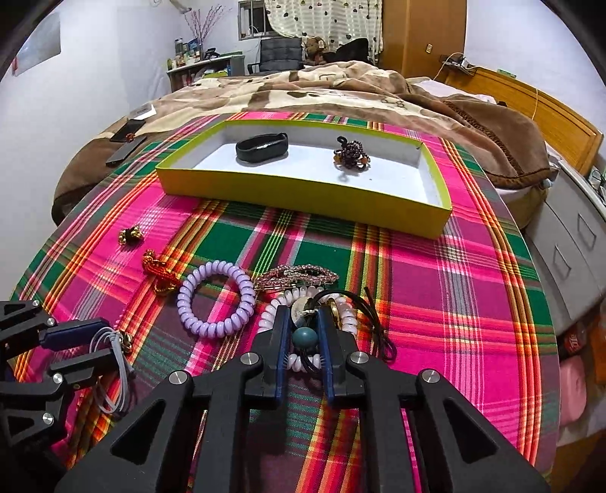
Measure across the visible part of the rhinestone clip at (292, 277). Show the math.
Physical span ≈ 5.4 cm
Edge pixels: (253, 281), (336, 273)
Span in pixels = √((336 − 253)² + (281 − 273)²) = 83 px
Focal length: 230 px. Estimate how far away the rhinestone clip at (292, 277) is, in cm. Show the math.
Depth = focal length × physical span ÷ span in pixels = 230 × 5.4 ÷ 83 = 15.0 cm
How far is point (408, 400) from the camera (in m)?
0.062
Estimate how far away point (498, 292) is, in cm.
13.8
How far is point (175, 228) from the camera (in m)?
0.185
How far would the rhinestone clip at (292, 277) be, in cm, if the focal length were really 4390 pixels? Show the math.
Depth = focal length × physical span ÷ span in pixels = 4390 × 5.4 ÷ 83 = 285.6 cm
